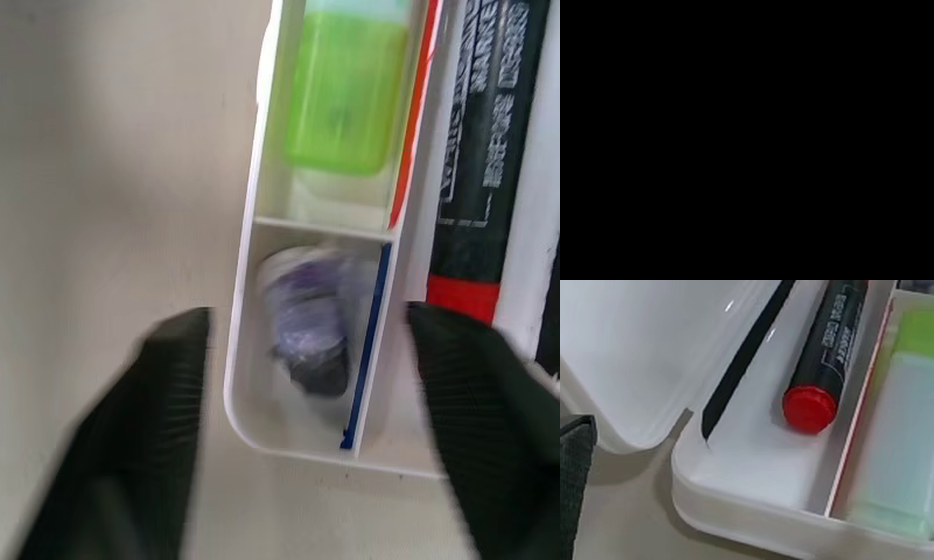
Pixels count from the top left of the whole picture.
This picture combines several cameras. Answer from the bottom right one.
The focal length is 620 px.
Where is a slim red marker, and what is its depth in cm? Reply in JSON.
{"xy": [825, 339], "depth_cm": 22.9}
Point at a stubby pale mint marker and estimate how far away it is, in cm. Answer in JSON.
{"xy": [909, 415], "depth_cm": 20.3}
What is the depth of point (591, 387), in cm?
16.6
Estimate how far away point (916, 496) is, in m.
0.175
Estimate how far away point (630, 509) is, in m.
0.189
